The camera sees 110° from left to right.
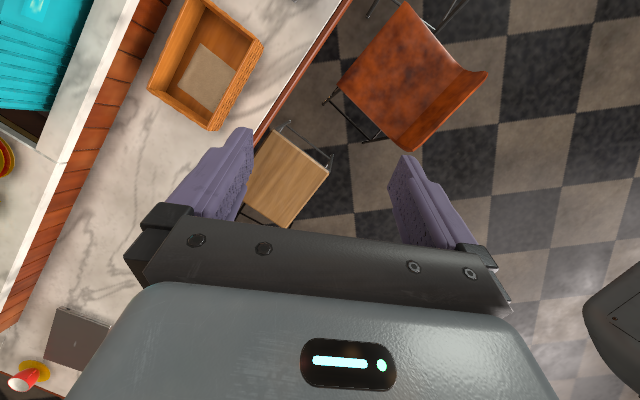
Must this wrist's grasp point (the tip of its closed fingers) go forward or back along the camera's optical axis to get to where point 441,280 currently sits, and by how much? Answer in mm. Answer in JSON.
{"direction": "back", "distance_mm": 87}

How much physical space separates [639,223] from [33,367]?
166.21 inches

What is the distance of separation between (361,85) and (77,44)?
33.43 inches

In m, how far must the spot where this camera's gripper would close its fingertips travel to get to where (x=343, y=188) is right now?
1.652

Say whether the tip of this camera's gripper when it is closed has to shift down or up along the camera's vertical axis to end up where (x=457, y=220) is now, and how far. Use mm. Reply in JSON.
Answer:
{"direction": "down", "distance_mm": 36}

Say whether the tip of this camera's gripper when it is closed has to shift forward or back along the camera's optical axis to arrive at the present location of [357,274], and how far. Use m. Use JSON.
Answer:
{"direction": "back", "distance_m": 0.091}

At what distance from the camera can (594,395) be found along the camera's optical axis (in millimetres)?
2535

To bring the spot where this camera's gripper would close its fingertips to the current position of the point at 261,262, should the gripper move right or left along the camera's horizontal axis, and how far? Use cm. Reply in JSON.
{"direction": "left", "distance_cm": 1.9}

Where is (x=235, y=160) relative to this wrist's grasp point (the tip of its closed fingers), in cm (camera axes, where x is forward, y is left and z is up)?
(-4.2, 4.5, -0.7)

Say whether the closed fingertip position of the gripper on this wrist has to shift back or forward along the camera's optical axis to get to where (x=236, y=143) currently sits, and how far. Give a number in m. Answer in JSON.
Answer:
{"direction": "back", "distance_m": 0.031}

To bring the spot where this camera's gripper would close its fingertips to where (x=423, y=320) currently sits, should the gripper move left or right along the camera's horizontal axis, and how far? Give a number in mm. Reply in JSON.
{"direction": "right", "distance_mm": 21}

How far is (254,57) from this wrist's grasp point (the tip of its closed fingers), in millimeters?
702

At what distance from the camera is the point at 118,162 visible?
0.814m

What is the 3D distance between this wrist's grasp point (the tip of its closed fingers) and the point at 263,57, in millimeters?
738

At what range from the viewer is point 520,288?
2094mm

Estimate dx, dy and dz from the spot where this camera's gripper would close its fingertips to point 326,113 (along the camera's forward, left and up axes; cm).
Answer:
(147.4, -4.3, 59.8)

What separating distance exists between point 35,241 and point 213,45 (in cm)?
93.8

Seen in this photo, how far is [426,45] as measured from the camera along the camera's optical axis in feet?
2.816

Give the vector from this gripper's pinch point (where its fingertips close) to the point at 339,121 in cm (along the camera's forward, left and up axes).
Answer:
(149.1, -13.8, 54.6)

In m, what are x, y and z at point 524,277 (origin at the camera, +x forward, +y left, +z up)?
(2.059, -1.869, -0.708)
